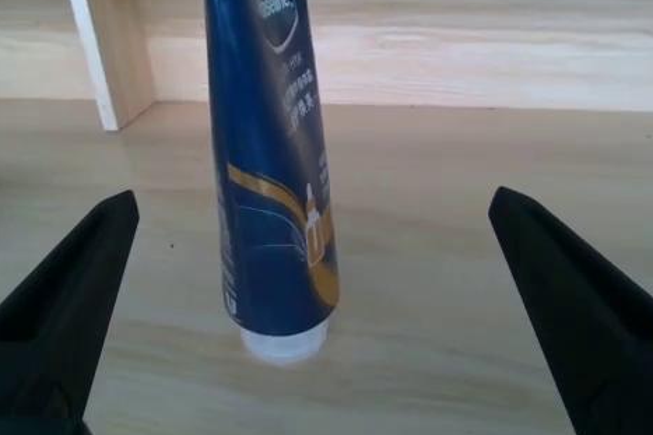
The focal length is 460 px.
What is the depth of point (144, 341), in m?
0.23
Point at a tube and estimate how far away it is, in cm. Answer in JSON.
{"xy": [274, 179], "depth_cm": 15.3}
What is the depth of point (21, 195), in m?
0.37
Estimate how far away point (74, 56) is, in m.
0.53
